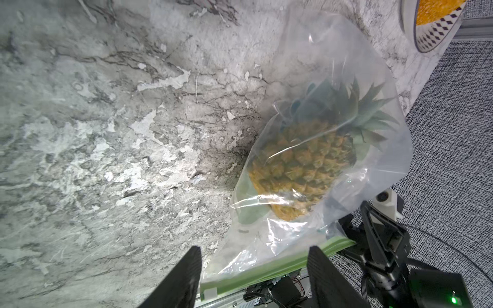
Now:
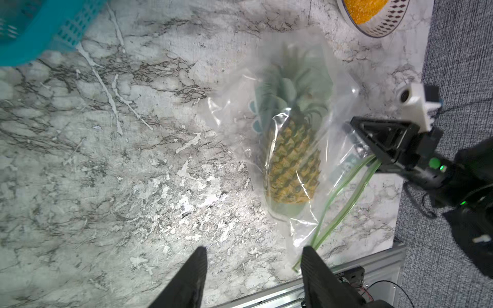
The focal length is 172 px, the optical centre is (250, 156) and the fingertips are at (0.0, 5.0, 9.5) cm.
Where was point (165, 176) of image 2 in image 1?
[106, 124]
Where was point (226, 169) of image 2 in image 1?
[211, 142]
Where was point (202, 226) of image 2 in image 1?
[155, 212]
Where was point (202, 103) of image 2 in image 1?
[210, 22]
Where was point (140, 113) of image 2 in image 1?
out of view
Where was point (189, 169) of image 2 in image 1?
[155, 125]
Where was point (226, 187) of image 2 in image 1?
[204, 166]
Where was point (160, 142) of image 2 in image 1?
[109, 56]
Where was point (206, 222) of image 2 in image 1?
[162, 208]
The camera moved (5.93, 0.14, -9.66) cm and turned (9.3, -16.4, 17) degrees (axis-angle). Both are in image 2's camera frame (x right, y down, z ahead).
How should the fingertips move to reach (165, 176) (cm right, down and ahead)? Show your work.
Match in image 1: (106, 124)
Lens distortion: small
With the camera's turn undone = (106, 124) rotated by (-9.3, 16.4, -17) degrees = (176, 185)
Disparity in x = 176 − 165 = 11 px
Pixels from centre = 176 − 250 = -74 px
Depth = (focal length × move right − pixels from centre × move ahead) ÷ disparity = (172 × 5.93 − (-74) × (-9.66)) ÷ 11 = (1019.96 − 714.84) ÷ 11 = 305.12 ÷ 11 = 27.7 cm
Right of the camera ≈ -13.7 cm
Down from the camera ≈ 3.0 cm
From the fingertips = (right, down, depth) − fingertips = (-13.7, 3.0, 27.7) − (0.0, 5.0, 9.5) = (-13.7, -2.0, 18.2) cm
Between the fingers? no
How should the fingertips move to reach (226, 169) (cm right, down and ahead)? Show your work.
Match in image 1: (211, 142)
Lens distortion: small
With the camera's turn undone = (211, 142) rotated by (-9.3, 16.4, -17) degrees = (262, 174)
Disparity in x = 262 − 226 = 36 px
Pixels from centre = 262 − 250 = 12 px
Depth = (focal length × move right − pixels from centre × move ahead) ÷ disparity = (172 × 5.93 − 12 × (-9.66)) ÷ 36 = (1019.96 − (-115.92)) ÷ 36 = 1135.88 ÷ 36 = 31.6 cm
Right of the camera = (x − centre x) × depth ÷ focal length = (226 − 250) × 31.6 ÷ 172 = -4.4 cm
Down from the camera = (y − centre y) × depth ÷ focal length = (169 − 156) × 31.6 ÷ 172 = 2.4 cm
From the fingertips = (right, down, depth) − fingertips = (-4.4, 2.4, 31.6) − (0.0, 5.0, 9.5) = (-4.4, -2.6, 22.1) cm
Between the fingers? no
